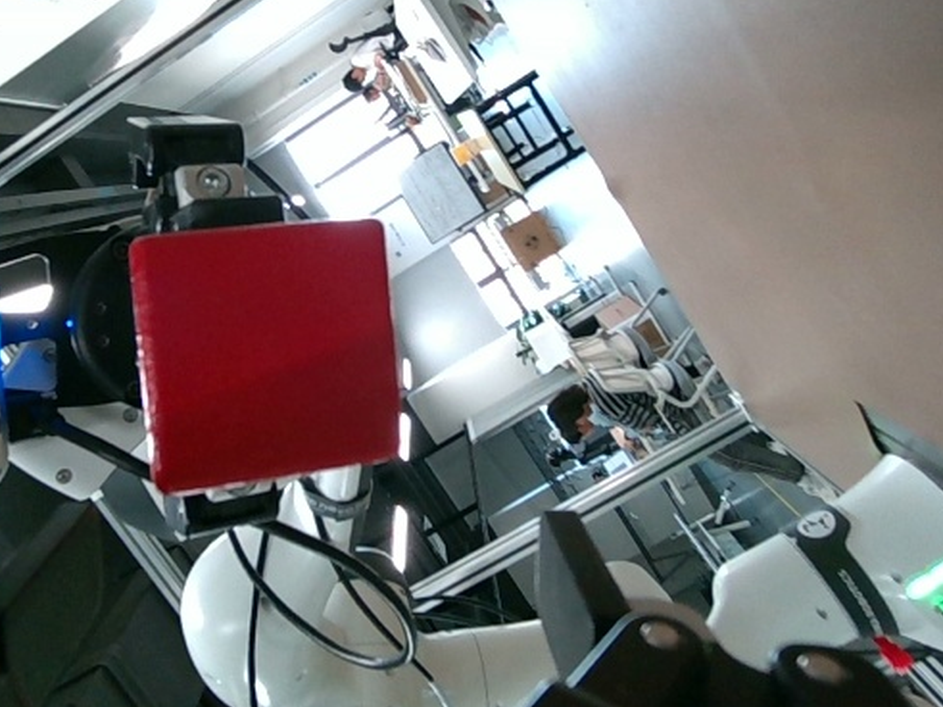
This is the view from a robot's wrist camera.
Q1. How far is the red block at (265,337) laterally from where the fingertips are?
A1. Estimate: 1.7 centimeters to the left.

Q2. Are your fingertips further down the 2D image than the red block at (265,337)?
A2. Yes.

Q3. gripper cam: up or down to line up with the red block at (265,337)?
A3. Up, toward the red block at (265,337).

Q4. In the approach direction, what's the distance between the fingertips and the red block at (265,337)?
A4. Looks like 3.4 centimeters.

